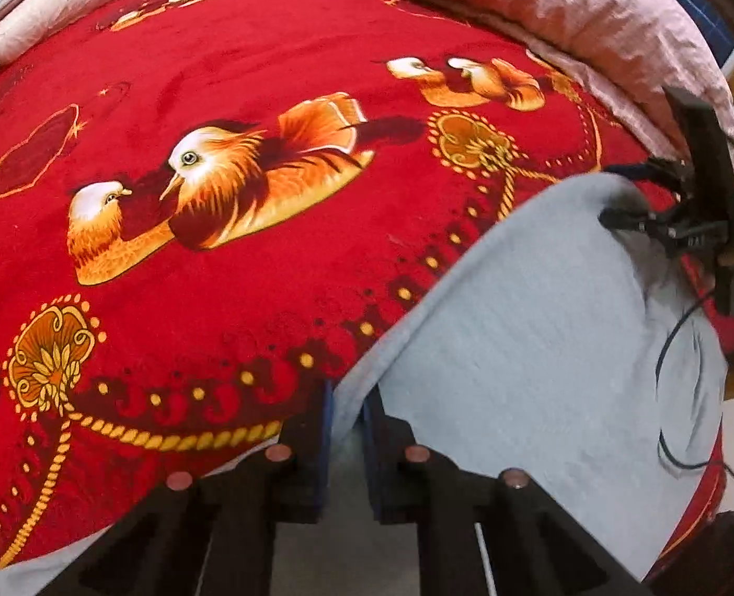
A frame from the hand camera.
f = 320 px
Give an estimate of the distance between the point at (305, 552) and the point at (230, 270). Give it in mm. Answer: Approximately 124 mm.
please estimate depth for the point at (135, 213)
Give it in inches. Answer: Approximately 5.4 in.
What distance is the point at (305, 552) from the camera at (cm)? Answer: Approximately 9.3 cm.
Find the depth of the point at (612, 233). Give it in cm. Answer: Approximately 19.5 cm.
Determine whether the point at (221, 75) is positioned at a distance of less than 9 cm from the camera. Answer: No.
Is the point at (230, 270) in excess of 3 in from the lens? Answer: Yes.
